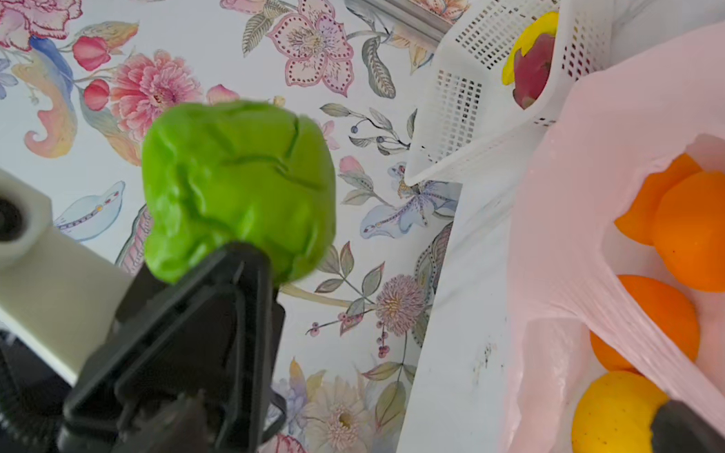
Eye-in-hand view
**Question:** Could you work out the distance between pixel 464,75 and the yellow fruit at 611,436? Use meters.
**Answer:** Somewhere around 0.580 m.

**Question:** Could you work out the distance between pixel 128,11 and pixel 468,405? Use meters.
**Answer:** Somewhere around 0.688 m.

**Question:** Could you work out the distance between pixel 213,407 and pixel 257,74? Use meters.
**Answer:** Somewhere around 0.649 m.

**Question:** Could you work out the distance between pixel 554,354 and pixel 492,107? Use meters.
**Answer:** Somewhere around 0.519 m.

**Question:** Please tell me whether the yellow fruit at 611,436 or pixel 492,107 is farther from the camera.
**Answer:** Pixel 492,107 is the farther one.

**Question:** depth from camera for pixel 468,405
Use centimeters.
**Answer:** Maybe 57.0 cm.

